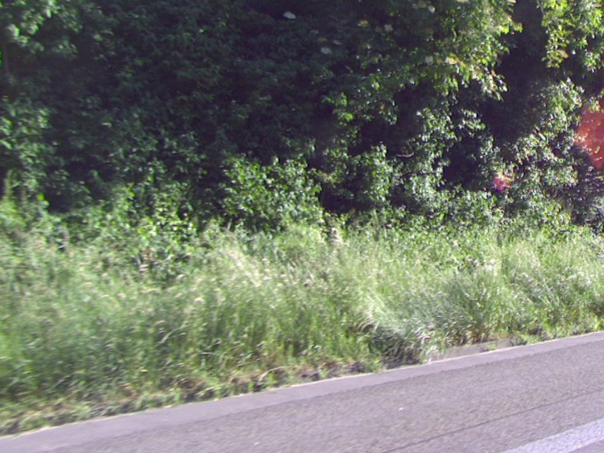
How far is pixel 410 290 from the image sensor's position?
30.3 feet

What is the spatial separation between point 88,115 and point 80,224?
1.59 m

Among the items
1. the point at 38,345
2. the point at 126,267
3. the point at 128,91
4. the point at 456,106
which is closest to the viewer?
the point at 38,345

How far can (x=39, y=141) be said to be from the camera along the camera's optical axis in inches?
390

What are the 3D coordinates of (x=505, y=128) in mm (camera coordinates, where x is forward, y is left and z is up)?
(15868, -4697, 2169)

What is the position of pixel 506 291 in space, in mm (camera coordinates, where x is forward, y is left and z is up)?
(9349, -2787, -850)

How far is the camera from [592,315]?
1051 cm

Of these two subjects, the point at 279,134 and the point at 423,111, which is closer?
the point at 279,134

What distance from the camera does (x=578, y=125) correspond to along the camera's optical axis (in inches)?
701

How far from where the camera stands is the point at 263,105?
39.3ft

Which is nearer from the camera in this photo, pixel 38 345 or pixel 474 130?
pixel 38 345

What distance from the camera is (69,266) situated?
791cm

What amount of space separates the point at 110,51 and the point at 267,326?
16.6 ft

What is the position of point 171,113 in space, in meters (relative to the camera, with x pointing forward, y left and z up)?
(11.22, 1.98, 1.67)

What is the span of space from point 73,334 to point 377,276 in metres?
3.75

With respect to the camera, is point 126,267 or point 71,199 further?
point 71,199

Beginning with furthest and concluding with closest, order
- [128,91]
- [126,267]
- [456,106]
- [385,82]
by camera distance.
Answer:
[456,106] → [385,82] → [128,91] → [126,267]

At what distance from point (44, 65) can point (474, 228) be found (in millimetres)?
8051

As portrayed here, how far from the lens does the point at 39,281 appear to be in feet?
25.7

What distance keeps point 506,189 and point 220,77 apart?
726 cm

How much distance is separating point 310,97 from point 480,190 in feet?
14.0

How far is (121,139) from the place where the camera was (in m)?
10.5

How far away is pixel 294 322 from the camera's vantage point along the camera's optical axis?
7.72 m
